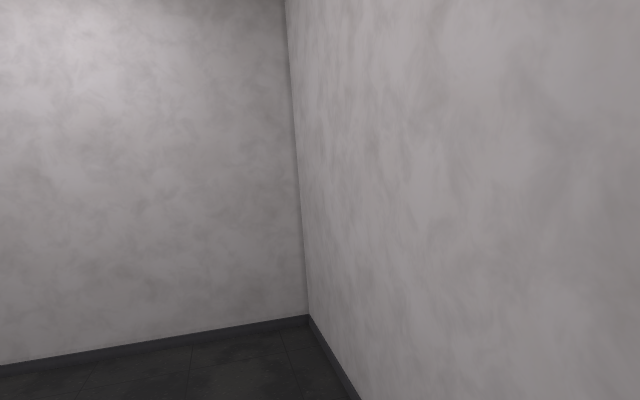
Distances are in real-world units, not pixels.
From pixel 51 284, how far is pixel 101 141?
965mm

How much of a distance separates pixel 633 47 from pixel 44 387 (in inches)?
119.55

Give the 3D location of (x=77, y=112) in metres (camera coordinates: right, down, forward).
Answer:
(-1.518, -0.548, 2.500)

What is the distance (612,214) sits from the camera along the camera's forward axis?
575 millimetres

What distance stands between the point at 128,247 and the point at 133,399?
937mm

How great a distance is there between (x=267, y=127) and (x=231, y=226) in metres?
0.736

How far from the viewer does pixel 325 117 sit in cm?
201.8

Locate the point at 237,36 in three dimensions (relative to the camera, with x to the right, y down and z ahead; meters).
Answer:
(-0.557, -1.103, 2.694)

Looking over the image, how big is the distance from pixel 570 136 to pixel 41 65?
9.361 feet

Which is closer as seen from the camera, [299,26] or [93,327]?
[299,26]

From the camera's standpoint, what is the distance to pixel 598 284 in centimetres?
60.8

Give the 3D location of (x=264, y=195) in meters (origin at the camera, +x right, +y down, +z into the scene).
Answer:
(-0.393, -0.032, 2.826)

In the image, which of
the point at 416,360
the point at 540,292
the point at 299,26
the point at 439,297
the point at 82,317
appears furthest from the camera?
the point at 82,317

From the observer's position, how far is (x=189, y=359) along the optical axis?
2569mm

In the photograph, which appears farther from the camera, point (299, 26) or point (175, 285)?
point (175, 285)

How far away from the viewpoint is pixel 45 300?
2.543 meters

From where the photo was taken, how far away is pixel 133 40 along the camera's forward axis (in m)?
2.543

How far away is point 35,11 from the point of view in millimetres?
2402

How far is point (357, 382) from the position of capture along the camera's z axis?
75.66 inches

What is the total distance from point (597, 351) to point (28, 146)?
115.44 inches

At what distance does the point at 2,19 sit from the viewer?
2.365 metres

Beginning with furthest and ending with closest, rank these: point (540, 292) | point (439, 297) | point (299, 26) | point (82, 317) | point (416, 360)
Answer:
1. point (82, 317)
2. point (299, 26)
3. point (416, 360)
4. point (439, 297)
5. point (540, 292)

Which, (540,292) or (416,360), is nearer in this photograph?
(540,292)
